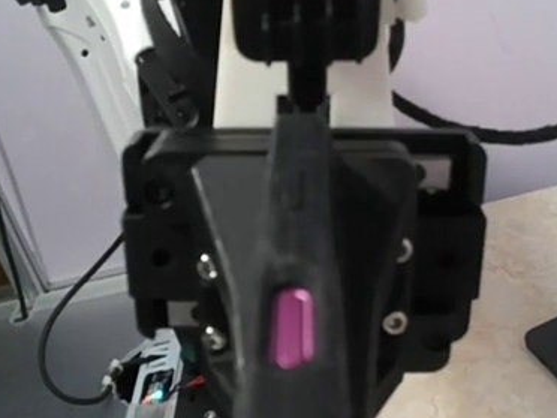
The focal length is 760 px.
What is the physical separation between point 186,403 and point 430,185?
457 mm

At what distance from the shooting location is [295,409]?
0.080 metres

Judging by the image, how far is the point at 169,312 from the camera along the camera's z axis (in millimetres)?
225

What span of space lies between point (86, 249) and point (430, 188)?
0.722 meters

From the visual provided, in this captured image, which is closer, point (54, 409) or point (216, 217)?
point (216, 217)

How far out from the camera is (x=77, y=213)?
0.858m

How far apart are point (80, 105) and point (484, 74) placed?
0.430 metres

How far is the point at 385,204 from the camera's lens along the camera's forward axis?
17.7 cm

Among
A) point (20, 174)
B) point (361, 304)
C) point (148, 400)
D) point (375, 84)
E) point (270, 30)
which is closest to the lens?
point (361, 304)

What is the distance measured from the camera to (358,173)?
7.23 inches

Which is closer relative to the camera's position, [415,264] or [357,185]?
[357,185]

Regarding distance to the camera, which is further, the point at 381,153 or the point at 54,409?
the point at 54,409

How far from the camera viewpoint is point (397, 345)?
19.9 cm

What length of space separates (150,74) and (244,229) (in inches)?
7.70

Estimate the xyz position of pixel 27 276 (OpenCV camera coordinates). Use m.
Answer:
(-0.297, 0.079, 0.878)

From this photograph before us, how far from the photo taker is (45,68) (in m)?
0.782

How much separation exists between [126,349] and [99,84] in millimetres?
307

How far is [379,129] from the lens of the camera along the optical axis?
211 millimetres

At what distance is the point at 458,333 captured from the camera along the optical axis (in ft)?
0.713

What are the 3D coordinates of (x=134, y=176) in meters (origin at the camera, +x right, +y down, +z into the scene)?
(-0.038, -0.009, 0.200)

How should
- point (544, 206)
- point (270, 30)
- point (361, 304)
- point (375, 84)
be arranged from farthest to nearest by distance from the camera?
point (544, 206) → point (375, 84) → point (270, 30) → point (361, 304)

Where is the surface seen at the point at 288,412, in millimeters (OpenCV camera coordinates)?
(1, 22, 80)

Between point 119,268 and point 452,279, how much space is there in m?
0.700
